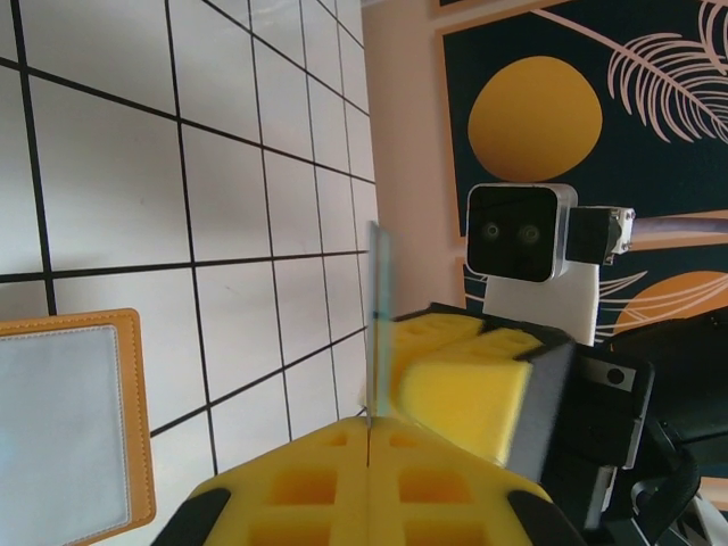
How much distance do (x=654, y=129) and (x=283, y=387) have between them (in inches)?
22.69

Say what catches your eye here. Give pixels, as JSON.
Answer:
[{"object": "teal card", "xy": [379, 320]}]

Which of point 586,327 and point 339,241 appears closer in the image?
point 586,327

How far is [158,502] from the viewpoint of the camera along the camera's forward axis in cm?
26.9

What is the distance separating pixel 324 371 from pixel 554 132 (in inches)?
18.22

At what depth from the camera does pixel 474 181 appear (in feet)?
2.206

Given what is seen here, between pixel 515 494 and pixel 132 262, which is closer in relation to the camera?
pixel 515 494

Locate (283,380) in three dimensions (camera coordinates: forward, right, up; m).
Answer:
(0.405, -0.070, -0.094)

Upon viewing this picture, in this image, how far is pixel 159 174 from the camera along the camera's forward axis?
0.288 metres

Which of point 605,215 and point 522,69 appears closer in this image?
point 605,215

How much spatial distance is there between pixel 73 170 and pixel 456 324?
0.692 ft

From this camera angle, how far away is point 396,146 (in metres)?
0.703

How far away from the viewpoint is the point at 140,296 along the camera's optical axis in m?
0.268

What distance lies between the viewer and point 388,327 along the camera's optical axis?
160 mm

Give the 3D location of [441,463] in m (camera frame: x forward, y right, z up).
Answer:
(0.071, 0.013, -0.030)

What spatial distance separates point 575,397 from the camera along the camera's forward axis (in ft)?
0.597

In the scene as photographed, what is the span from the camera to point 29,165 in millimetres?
213

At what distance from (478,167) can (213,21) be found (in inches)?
17.13
